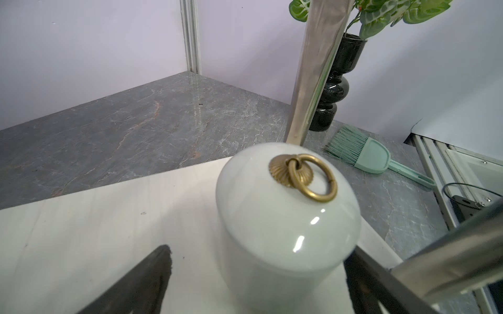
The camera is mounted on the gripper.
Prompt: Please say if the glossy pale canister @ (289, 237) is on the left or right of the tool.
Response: I'd say right.

